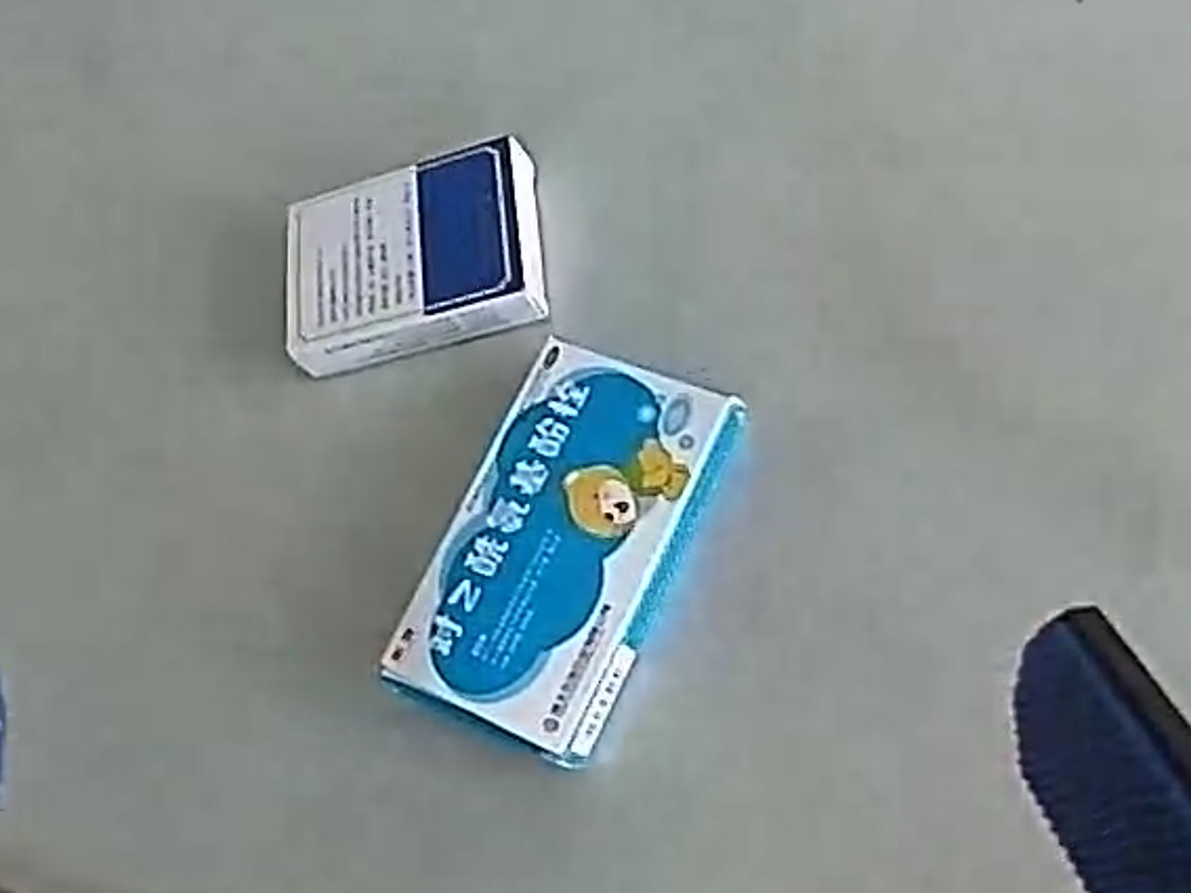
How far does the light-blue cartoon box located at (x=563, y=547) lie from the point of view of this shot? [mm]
353 millimetres
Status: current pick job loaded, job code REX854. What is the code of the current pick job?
The current pick job code is REX854.
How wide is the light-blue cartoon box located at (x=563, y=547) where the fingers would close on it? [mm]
65 millimetres
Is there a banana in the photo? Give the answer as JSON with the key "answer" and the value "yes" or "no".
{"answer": "no"}
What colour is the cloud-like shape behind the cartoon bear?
Bright blue
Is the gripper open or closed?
It is open
